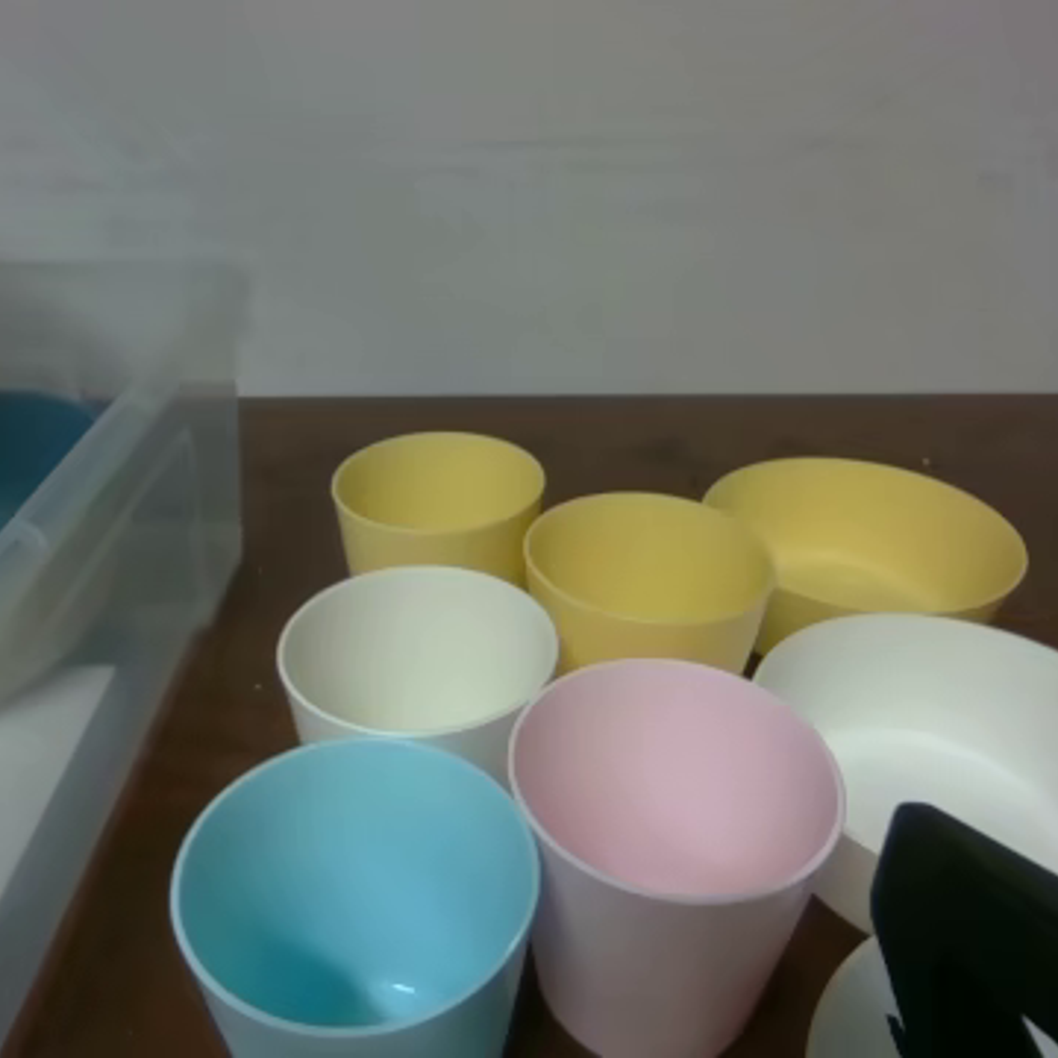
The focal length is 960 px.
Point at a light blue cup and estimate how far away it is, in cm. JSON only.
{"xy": [360, 853], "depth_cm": 24.4}
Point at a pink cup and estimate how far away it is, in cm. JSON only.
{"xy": [680, 792], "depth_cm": 26.0}
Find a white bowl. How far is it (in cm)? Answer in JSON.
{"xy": [974, 724], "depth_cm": 32.2}
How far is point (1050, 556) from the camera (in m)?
0.435
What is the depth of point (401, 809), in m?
0.236
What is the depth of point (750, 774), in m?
0.243
